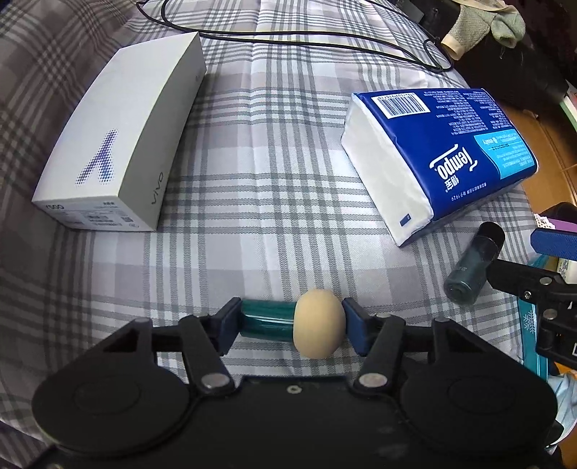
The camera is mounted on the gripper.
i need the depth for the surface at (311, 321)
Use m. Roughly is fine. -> 0.12 meters, roughly.
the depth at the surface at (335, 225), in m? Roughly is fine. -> Maybe 0.18 meters.
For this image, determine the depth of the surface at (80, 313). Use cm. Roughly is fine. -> Roughly 15 centimeters from the viewpoint.
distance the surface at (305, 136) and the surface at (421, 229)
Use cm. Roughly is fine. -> They're about 12 centimeters apart.
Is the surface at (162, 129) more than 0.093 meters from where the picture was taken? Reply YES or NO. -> YES
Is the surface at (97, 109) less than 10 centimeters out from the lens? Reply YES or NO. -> NO
